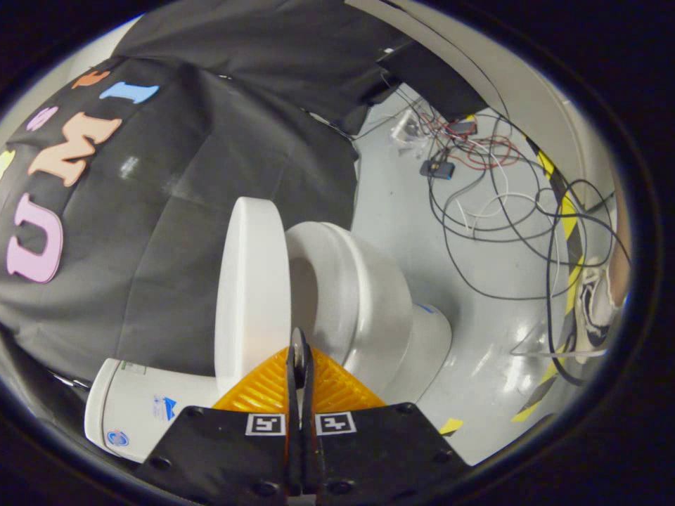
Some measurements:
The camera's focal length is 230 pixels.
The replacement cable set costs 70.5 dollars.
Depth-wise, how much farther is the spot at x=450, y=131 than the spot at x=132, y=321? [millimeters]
The gap is 135 millimetres.
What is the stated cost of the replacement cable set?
The replacement cable set costs 70.5 dollars.
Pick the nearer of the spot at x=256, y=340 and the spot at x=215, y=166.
Looks like the spot at x=256, y=340.
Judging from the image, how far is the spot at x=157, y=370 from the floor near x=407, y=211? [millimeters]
It's about 860 millimetres.
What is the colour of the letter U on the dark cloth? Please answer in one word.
Pink
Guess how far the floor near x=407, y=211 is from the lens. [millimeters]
It's roughly 688 millimetres from the lens.
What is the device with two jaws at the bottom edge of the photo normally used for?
Gripping and holding objects
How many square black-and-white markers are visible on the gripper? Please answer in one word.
Two
